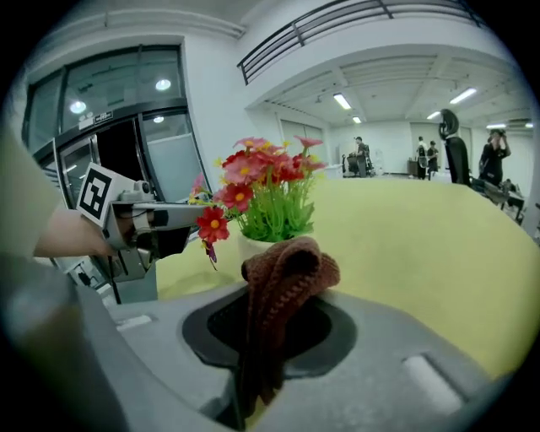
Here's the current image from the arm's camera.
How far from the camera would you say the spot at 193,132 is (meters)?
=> 1.98 m
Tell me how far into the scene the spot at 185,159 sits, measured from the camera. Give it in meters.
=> 2.05 m
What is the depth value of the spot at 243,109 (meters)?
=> 2.28 m
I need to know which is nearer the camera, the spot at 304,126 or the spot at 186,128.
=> the spot at 186,128
